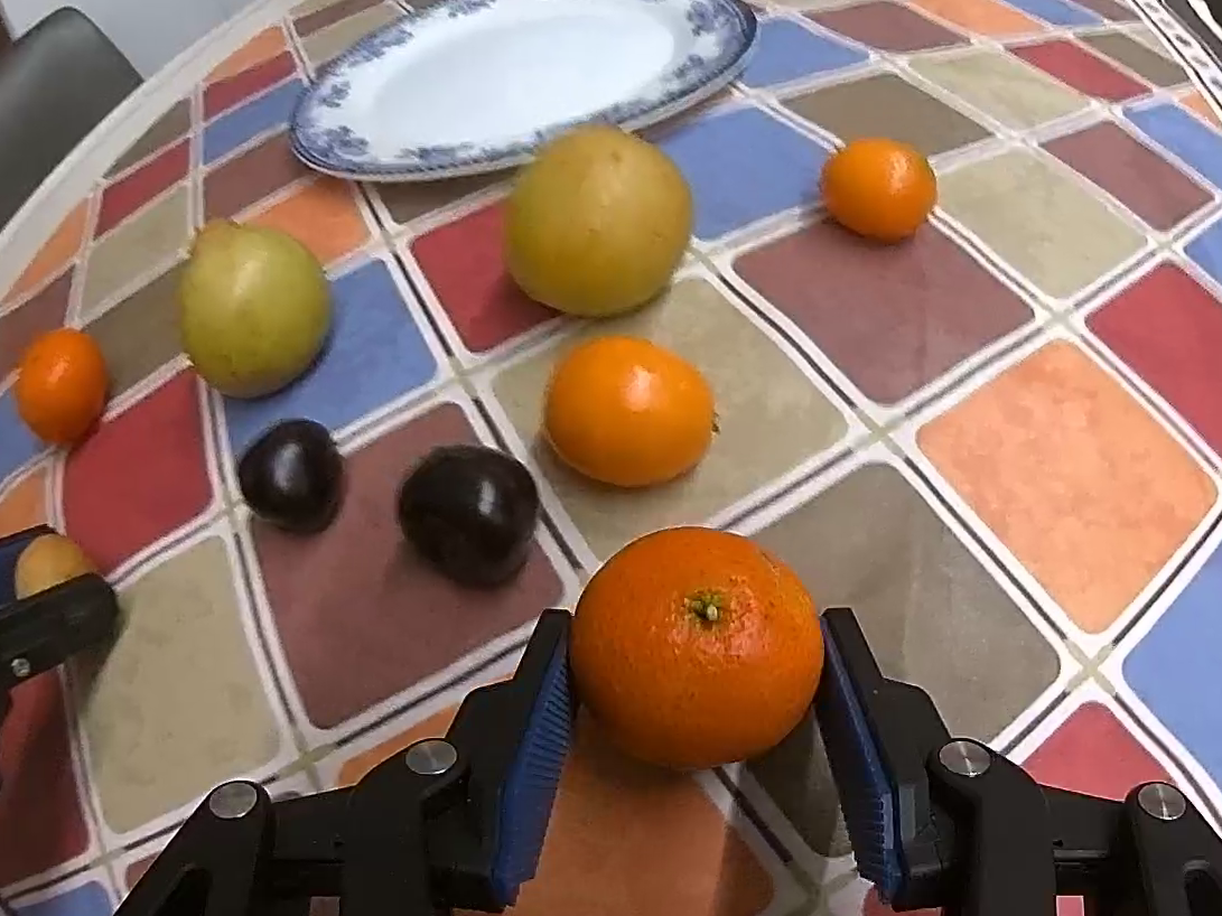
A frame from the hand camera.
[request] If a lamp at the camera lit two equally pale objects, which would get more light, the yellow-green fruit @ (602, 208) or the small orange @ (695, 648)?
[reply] the small orange
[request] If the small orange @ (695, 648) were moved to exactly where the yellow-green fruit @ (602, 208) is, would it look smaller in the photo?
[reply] yes
